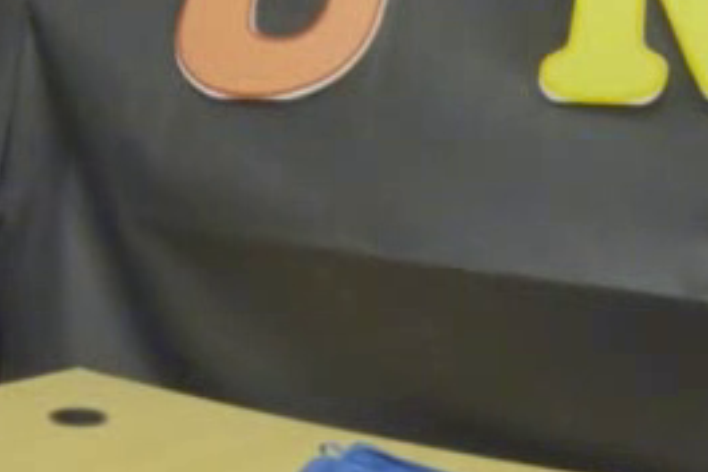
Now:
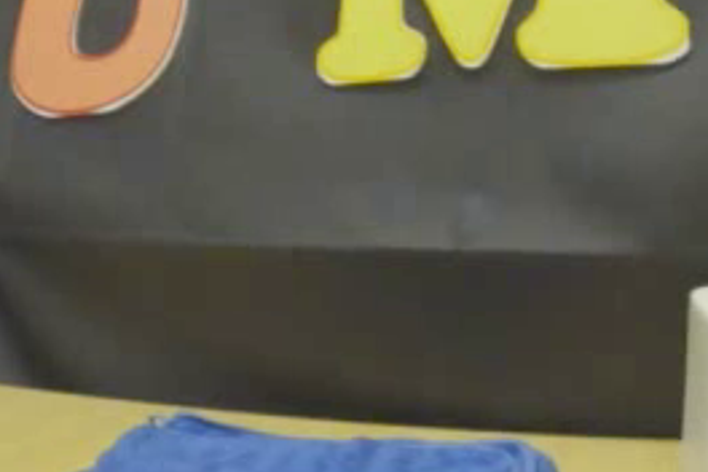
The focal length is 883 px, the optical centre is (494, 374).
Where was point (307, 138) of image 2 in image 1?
[520, 155]
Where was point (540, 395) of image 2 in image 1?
out of view
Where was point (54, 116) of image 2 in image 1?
[225, 98]
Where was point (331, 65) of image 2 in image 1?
[555, 80]
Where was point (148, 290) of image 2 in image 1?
[316, 298]
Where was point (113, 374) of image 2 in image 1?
[266, 384]
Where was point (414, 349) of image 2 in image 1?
[617, 394]
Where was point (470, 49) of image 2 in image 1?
out of view
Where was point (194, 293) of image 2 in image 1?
[370, 307]
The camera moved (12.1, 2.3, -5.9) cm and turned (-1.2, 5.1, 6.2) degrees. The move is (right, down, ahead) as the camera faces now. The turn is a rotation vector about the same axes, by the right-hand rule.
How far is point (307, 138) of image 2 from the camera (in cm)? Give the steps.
Match in image 1: (520, 155)
Lens distortion: too large to triangulate
Depth: about 86.4 cm
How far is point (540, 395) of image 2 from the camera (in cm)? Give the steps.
Match in image 1: out of view, so can't triangulate
Depth: about 84.2 cm
